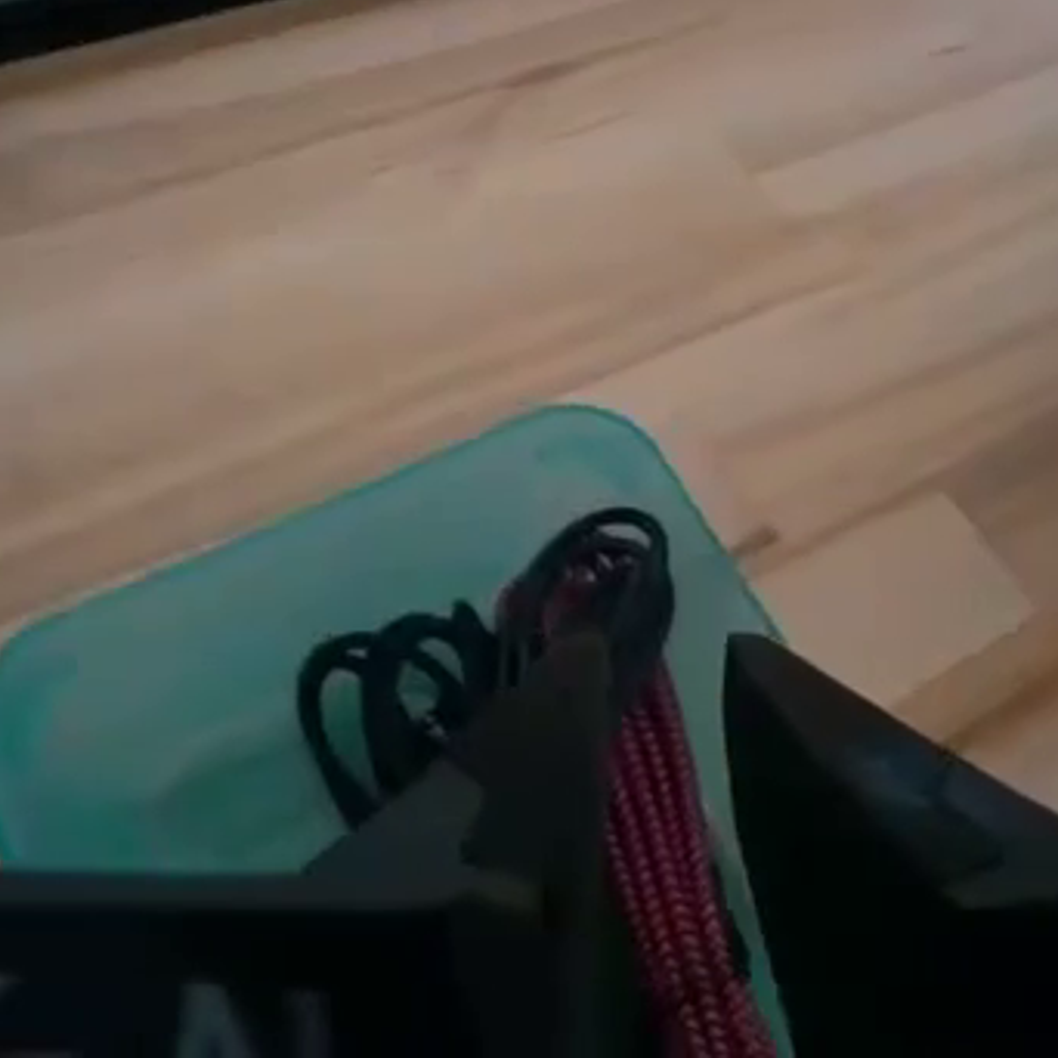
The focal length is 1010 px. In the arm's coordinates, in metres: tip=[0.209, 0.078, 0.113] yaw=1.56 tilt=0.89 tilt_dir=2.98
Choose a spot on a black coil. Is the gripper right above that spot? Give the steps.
Black coil: at (400, 697)
Spot straight below the gripper: (526, 891)
Gap right in the image ≈ -0.031 m
Gap up in the image ≈ 0.034 m
Image right, in the arm's axes = (cos(yaw), sin(yaw)) = (cos(1.56), sin(1.56)) = (0.011, 1.000)
Image up, in the arm's axes = (-sin(yaw), cos(yaw)) = (-1.000, 0.011)
Move = gap right * image right + gap up * image up = -0.031 * (0.011, 1.000) + 0.034 * (-1.000, 0.011) = (-0.034, -0.031) m
New position = tip + move = (0.209, 0.078) + (-0.034, -0.031) = (0.175, 0.047) m
Distance to move = sqrt((-0.034)^2 + (-0.031)^2) = 0.046 m
Lined up (within 0.02 m)? 0.046 >= 0.02, so no
